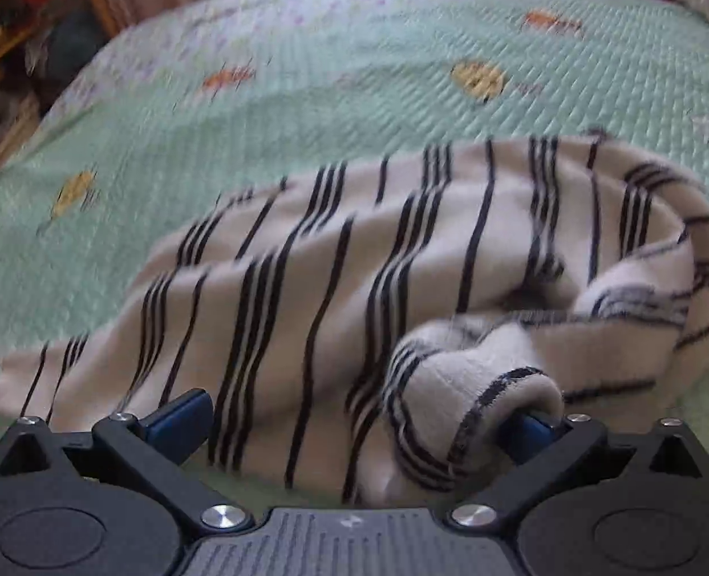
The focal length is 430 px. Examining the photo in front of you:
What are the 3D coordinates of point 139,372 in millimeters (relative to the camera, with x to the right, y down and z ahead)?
(-156, 61, 277)

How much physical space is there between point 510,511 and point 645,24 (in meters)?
0.961

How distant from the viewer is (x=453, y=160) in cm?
34.6

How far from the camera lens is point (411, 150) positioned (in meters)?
0.412

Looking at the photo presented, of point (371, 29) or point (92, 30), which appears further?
point (92, 30)

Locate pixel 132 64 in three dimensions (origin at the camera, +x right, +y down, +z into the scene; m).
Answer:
(-0.571, -0.580, 0.884)

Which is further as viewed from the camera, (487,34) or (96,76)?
(96,76)

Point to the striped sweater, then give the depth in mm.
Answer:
(402,262), 245 mm

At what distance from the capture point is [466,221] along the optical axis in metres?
0.257

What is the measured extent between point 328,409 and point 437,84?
43.2 centimetres

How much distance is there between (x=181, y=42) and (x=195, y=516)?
114.4 cm

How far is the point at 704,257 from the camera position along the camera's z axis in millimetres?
233

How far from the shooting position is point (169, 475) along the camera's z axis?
0.241 feet

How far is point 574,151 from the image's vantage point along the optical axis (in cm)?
30.5

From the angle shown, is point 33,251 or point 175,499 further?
point 33,251

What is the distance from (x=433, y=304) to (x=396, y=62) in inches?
18.30

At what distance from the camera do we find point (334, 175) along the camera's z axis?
366mm

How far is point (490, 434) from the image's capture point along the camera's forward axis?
124 millimetres
